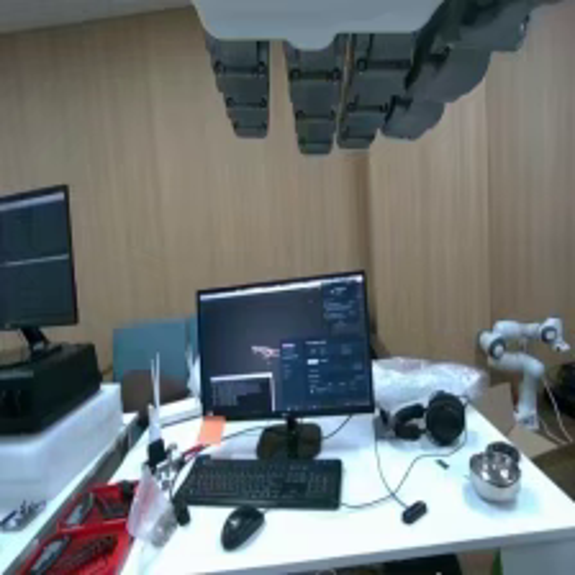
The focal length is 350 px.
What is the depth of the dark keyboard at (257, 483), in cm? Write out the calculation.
Physical span ≈ 43.1 cm
Endpoints: (186, 482), (340, 485)
Span in the image = √((340 − 186)² + (485 − 482)²) = 154 px
Distance = focal length × physical span / span in the image = 350 × 43.1 / 154 = 98.0 cm
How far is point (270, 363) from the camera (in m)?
1.118
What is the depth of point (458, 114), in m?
2.596
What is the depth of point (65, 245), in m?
1.081
